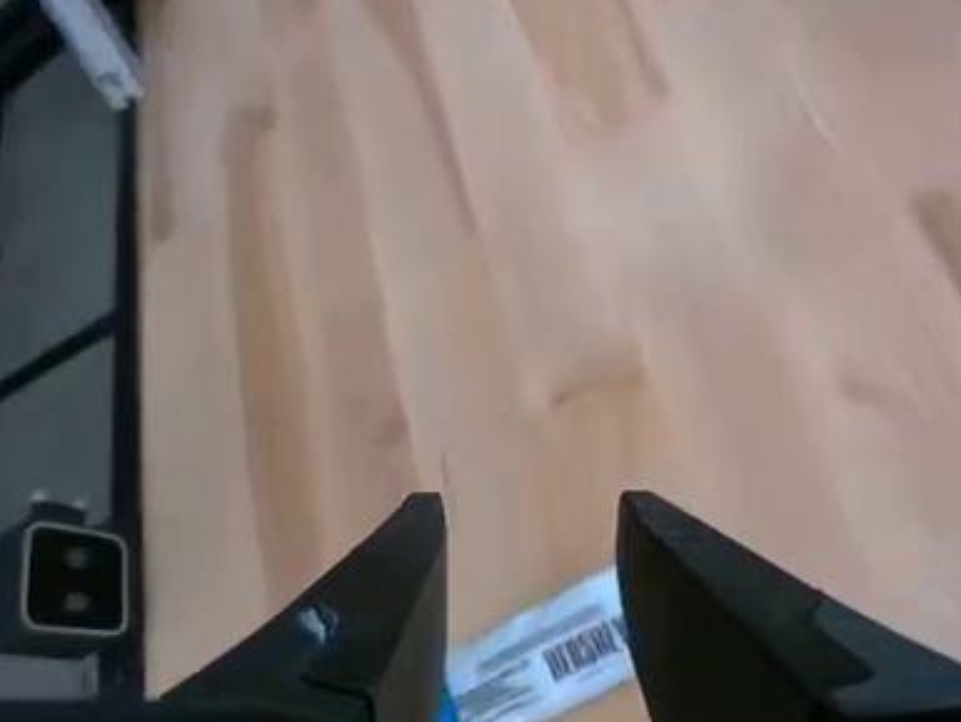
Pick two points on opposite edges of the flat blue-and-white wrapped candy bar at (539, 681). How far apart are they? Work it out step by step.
True size: about 3.0 cm
Edge pixels: (507, 620), (557, 715)
Apparent size = sqrt((557 - 507)^2 + (715 - 620)^2) = 107 px
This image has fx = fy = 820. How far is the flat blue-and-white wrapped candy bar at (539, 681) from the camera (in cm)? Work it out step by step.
Distance = focal length * true size / apparent size = 820 * 3.0 / 107 = 23.0 cm
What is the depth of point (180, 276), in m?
0.41
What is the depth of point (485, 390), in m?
0.29
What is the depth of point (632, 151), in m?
0.29
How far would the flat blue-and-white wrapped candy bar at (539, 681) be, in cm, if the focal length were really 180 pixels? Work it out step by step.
Distance = focal length * true size / apparent size = 180 * 3.0 / 107 = 5.0 cm
